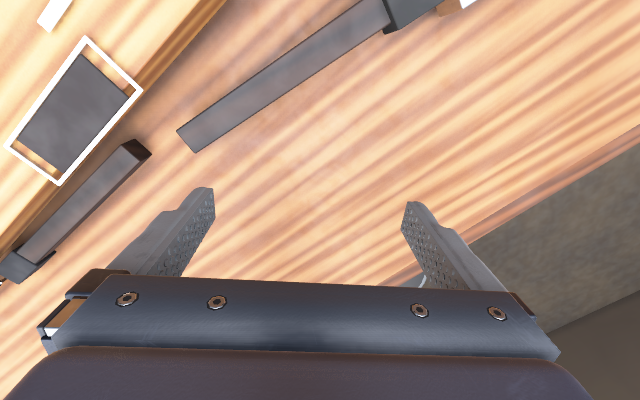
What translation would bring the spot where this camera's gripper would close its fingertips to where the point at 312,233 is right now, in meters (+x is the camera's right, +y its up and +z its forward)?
(-0.006, -0.043, 0.237)

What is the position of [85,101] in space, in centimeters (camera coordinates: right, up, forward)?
(-20.5, 8.6, 24.3)

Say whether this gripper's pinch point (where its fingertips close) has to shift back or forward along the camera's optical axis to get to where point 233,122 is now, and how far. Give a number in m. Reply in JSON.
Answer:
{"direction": "forward", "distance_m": 0.123}

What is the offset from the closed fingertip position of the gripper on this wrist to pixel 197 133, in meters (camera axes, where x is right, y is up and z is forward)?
(-0.123, 0.075, 0.127)

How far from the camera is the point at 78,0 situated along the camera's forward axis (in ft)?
0.70

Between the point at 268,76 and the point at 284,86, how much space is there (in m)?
0.02

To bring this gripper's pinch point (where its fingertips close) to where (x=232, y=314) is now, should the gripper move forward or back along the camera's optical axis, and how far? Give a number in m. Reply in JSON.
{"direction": "back", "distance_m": 0.099}

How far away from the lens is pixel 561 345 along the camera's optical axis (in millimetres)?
1630

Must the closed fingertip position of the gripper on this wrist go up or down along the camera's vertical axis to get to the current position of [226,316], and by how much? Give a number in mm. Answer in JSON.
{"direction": "down", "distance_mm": 21}

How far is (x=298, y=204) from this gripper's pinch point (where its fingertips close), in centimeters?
21.7

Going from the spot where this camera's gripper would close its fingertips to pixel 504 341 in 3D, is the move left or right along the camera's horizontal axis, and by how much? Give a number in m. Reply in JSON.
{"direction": "right", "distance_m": 0.048}

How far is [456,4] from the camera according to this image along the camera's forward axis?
246 mm

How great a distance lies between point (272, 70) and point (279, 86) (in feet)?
0.05

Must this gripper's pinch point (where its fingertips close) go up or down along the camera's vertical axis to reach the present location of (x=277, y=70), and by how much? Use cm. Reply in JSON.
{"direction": "up", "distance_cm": 13.0}

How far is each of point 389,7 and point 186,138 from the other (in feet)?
0.76

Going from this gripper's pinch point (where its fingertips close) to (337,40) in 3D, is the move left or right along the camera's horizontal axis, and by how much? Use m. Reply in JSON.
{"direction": "right", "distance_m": 0.021}

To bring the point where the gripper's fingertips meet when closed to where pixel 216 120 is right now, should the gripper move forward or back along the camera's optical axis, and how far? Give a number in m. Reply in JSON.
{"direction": "forward", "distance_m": 0.122}

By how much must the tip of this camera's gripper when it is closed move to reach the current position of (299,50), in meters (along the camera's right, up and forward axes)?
(-0.014, 0.145, 0.096)

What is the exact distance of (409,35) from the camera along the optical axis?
29.4 cm

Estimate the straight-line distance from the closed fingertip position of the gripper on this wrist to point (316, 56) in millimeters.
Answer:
172
